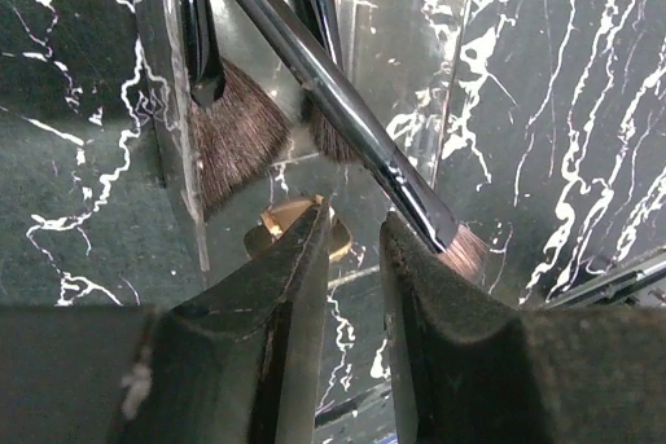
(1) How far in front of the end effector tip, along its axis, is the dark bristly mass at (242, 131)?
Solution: The axial distance from the jaws to the dark bristly mass at (242, 131) is 47 millimetres.
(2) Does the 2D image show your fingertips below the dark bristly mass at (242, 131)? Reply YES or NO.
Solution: YES.
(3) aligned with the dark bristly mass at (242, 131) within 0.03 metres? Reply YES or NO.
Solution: NO
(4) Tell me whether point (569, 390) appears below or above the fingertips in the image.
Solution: In the image, point (569, 390) is below the fingertips.
